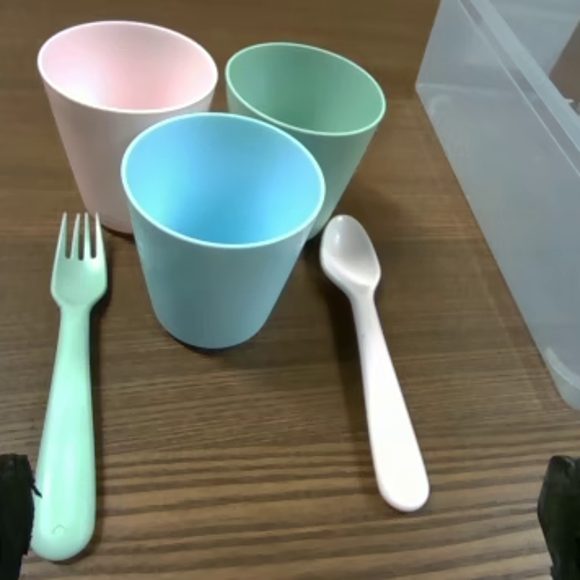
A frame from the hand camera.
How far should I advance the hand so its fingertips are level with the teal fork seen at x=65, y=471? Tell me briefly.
Estimated 7.7 centimetres.
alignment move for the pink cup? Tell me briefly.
Slide 8.1 centimetres to the left and 5.4 centimetres up.
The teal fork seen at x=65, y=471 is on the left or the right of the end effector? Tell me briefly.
Going by the photo, left.
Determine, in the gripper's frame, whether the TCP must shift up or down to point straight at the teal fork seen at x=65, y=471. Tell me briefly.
It's down.
